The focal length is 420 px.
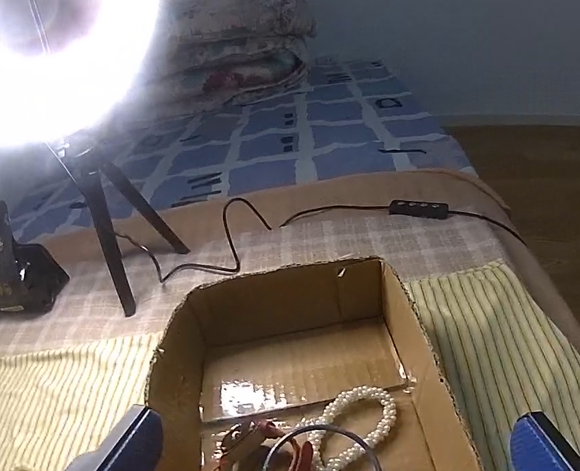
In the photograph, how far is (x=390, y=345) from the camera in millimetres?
311

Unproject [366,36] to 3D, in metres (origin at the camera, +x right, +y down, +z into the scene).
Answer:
(0.273, -0.769, 1.469)

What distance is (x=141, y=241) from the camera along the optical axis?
0.55m

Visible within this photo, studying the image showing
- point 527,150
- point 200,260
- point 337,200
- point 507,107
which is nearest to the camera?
point 200,260

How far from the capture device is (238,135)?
2.977 feet

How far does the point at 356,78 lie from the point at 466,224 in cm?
90.8

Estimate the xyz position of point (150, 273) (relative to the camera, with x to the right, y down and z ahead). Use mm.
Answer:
(-166, 42, 482)

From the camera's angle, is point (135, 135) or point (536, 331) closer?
point (536, 331)

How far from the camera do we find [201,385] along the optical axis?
1.026 feet

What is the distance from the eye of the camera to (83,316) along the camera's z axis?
0.43 metres

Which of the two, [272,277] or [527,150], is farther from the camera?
[527,150]

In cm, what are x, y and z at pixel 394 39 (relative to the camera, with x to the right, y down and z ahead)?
(38.2, -76.8, 146.7)

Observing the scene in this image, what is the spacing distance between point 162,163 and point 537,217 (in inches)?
37.89

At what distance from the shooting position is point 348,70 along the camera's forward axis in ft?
4.38

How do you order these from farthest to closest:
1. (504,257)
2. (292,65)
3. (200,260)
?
1. (292,65)
2. (200,260)
3. (504,257)

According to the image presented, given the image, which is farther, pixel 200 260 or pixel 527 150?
pixel 527 150

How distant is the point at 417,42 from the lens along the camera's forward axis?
146.8 centimetres

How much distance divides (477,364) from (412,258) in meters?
0.15

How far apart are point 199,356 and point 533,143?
1560 mm

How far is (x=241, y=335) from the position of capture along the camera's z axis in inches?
13.54

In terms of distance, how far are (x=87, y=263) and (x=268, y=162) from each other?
1.155 ft

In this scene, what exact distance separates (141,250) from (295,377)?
314 millimetres

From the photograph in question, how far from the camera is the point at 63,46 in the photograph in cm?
32.8
